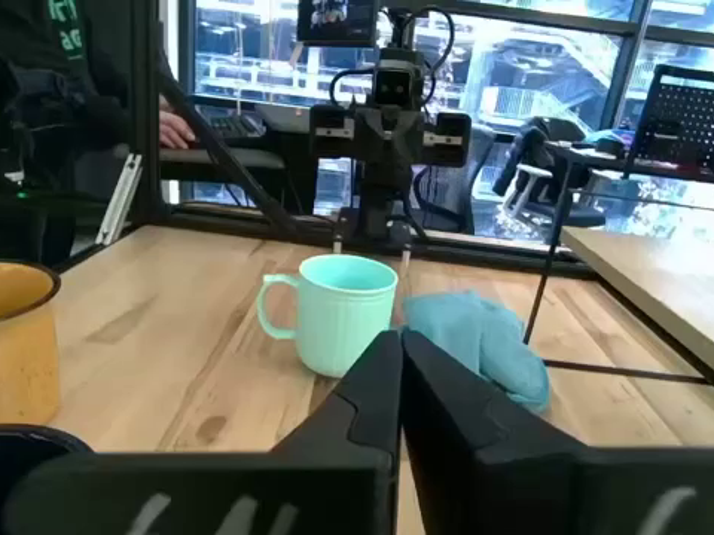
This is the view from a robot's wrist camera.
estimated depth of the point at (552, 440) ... 6.0cm
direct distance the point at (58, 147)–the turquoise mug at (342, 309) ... 68.6cm
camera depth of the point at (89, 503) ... 3.6cm
